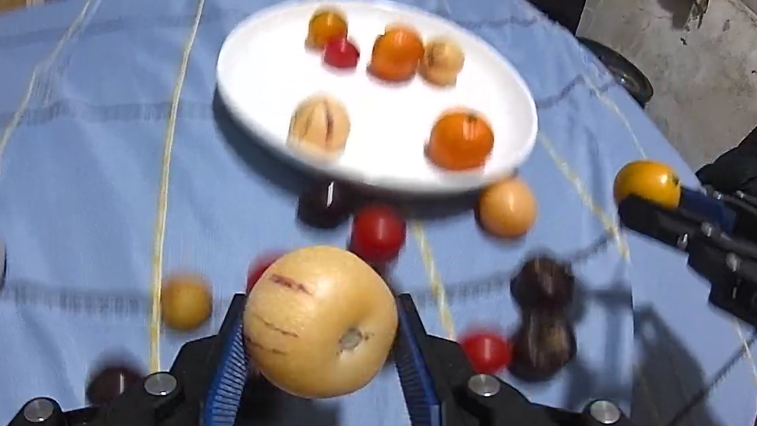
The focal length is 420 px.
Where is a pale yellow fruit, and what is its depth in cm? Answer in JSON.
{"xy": [319, 323], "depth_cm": 9.4}
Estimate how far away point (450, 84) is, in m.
0.351
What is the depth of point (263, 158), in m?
0.284
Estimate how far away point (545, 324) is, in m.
0.197
